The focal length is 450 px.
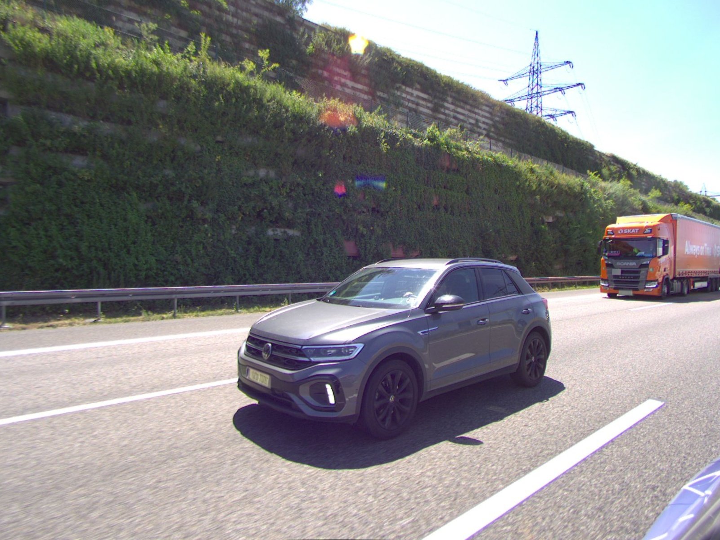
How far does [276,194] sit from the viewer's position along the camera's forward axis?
18.7m

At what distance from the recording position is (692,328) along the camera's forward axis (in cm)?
1094

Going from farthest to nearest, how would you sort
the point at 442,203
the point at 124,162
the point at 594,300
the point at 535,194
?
the point at 535,194 → the point at 442,203 → the point at 594,300 → the point at 124,162

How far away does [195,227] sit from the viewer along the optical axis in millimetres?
15927

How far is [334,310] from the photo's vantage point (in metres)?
4.72

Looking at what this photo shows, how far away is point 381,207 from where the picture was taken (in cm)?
2284

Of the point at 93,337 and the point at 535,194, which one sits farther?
the point at 535,194

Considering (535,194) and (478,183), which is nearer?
(478,183)

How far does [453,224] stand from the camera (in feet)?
88.2

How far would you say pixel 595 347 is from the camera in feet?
27.0

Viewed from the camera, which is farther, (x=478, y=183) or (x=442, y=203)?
(x=478, y=183)

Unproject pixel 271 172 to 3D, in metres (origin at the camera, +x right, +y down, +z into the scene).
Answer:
(-3.81, -4.02, 18.88)

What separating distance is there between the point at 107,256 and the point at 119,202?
1883 mm

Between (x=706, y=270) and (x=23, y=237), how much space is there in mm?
32108

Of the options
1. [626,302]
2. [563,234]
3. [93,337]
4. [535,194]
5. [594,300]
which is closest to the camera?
[93,337]

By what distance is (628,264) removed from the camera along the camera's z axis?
21539mm

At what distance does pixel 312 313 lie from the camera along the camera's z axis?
15.8ft

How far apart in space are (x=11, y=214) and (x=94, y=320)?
4.41 metres

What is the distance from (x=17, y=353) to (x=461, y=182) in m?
25.1

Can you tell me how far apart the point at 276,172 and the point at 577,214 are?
2869 centimetres

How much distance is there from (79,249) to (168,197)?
3.63m

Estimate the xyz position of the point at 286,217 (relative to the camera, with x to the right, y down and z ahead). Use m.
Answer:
(-3.13, -2.16, 18.85)

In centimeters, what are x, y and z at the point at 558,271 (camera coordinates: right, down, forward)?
(1473, 10, 3399)
